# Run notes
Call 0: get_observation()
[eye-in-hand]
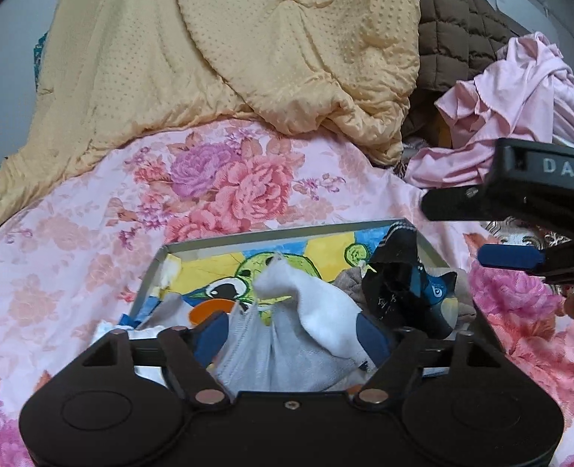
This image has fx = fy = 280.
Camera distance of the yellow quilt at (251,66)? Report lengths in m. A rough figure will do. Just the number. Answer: 0.58
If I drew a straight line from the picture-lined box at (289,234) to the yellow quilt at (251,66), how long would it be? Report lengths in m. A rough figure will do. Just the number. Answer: 0.45
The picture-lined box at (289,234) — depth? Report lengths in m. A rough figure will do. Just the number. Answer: 0.39
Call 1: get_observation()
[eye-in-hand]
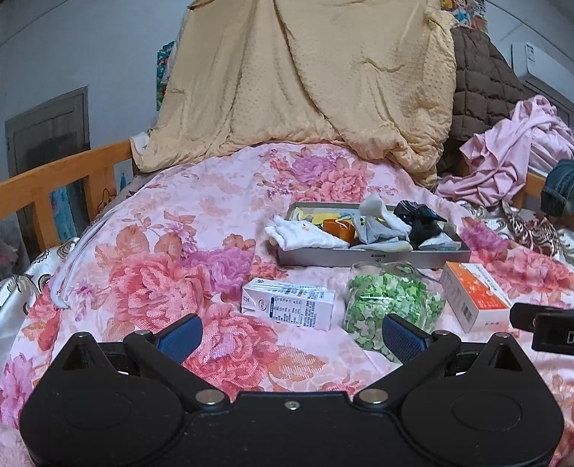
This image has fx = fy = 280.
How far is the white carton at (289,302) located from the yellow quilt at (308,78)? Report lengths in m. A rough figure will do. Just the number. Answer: 0.95
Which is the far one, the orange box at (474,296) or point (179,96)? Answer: point (179,96)
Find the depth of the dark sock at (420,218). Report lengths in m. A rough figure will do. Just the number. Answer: 0.48
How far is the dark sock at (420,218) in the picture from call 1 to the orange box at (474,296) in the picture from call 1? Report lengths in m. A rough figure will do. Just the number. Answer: 0.20
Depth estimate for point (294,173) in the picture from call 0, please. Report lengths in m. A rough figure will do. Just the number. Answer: 0.51
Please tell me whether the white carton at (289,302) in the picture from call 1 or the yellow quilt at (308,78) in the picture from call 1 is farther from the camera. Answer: yellow quilt
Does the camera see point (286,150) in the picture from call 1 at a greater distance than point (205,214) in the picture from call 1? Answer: yes
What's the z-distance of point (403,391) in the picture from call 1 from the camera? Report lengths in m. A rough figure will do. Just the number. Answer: 0.06
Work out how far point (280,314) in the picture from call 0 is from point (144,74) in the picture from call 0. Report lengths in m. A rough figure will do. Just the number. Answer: 0.69
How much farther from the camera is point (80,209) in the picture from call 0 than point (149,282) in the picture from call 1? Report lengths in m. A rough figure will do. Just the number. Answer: 0.09
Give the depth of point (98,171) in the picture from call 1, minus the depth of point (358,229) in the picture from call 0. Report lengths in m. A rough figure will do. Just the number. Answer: 0.17
